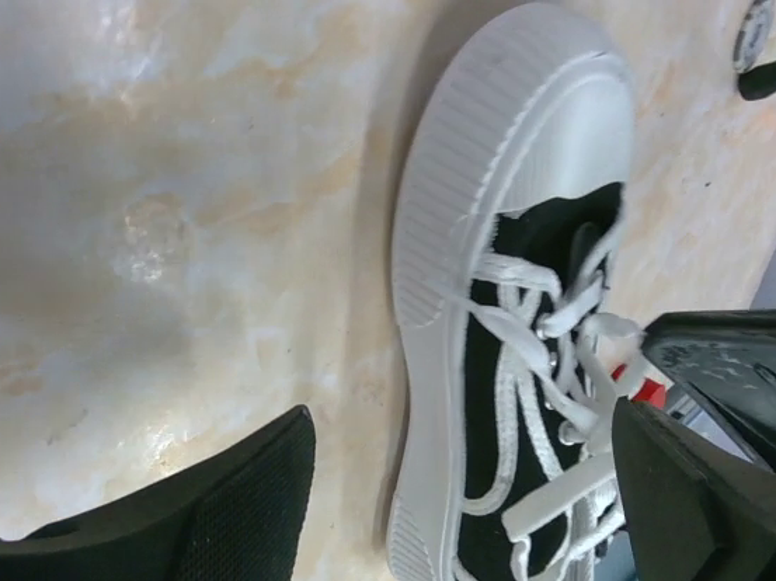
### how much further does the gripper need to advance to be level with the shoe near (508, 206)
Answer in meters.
Approximately 0.053 meters.

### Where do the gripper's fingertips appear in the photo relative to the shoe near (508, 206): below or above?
The gripper's fingertips appear below the shoe near (508, 206) in the photo.

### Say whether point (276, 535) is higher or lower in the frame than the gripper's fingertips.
Point (276, 535) is lower in the frame.

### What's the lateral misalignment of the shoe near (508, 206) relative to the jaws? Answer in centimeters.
About 1.0 centimeters right, I think.

